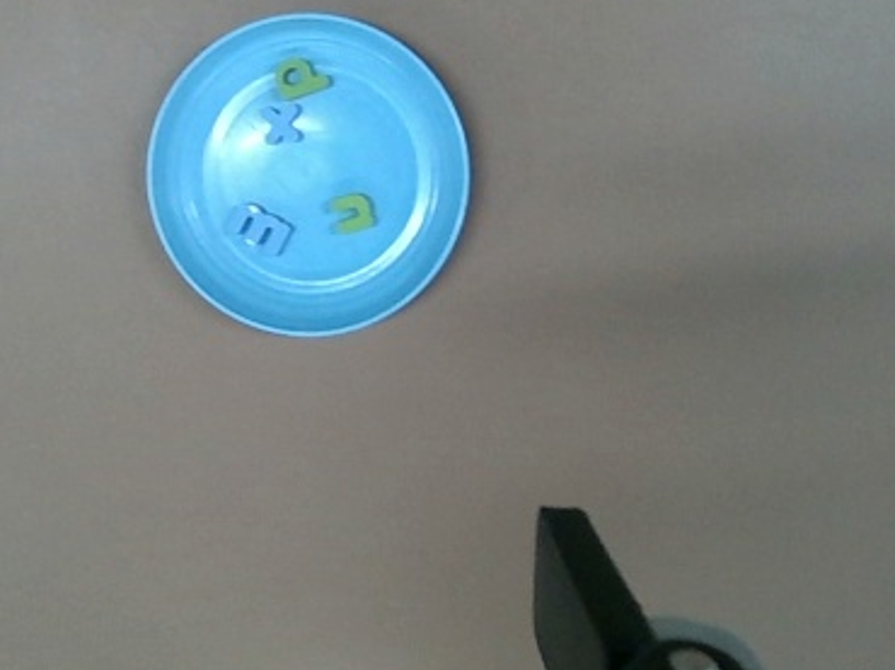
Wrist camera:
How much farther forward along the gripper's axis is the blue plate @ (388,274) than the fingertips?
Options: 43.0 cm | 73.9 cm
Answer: 43.0 cm
